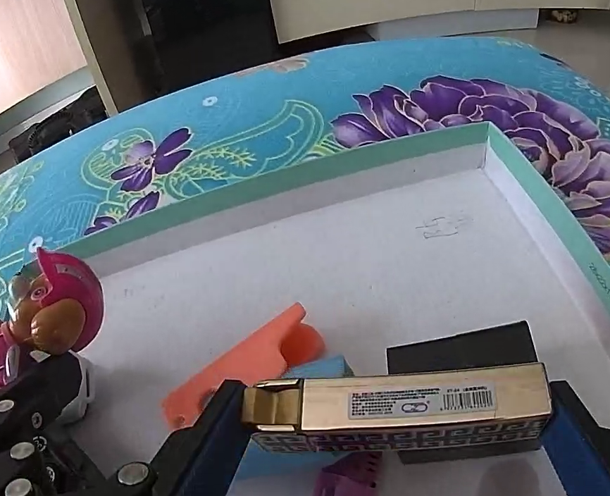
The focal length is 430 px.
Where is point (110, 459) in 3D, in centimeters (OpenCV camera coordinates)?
(-9.3, 9.2, 16.5)

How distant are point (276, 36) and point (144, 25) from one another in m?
0.525

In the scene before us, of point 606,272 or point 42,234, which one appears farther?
point 42,234

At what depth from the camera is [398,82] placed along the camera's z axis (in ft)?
0.984

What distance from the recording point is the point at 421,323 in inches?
6.89

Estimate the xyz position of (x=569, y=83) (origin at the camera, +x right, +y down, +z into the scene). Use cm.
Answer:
(20.6, -13.9, 28.4)

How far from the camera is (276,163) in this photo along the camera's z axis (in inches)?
10.49

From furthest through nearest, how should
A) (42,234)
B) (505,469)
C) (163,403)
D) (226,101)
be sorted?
(226,101)
(42,234)
(163,403)
(505,469)

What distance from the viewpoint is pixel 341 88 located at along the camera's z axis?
0.306 m

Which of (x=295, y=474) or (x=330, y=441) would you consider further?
(x=295, y=474)

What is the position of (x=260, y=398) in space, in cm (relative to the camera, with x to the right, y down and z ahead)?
(-1.3, 3.9, 11.0)

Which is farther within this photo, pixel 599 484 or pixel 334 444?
pixel 334 444

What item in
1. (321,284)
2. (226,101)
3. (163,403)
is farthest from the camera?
(226,101)

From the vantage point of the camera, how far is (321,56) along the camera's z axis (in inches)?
13.62

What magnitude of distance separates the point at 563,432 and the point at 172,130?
32.0 centimetres

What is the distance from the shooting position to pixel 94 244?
0.227 metres

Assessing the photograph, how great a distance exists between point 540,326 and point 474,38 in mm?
307

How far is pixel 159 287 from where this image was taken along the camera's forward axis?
224 mm

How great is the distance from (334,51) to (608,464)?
364 mm

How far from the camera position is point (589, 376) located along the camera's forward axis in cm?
13.9

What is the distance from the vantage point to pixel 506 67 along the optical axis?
0.995 feet

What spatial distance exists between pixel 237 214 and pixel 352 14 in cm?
115.8

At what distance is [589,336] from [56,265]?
0.704 feet
